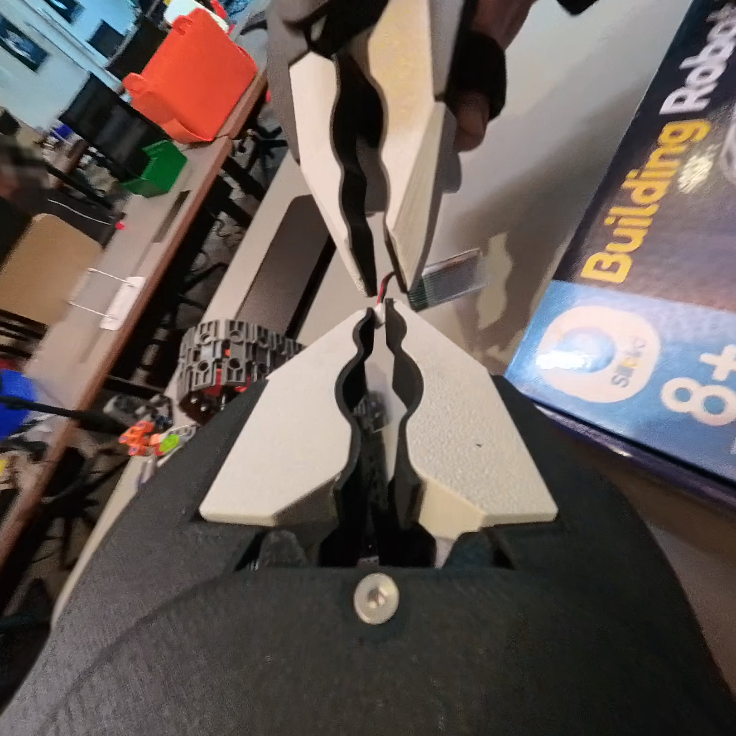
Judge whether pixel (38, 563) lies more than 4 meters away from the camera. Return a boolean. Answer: false
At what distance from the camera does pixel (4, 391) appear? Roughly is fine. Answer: approximately 145 centimeters
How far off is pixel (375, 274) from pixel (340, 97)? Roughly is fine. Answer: approximately 7 centimeters
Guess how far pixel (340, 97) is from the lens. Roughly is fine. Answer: approximately 14 centimeters
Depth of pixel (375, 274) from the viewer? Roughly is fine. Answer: approximately 15 centimeters
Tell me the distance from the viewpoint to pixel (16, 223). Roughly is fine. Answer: approximately 113 centimeters
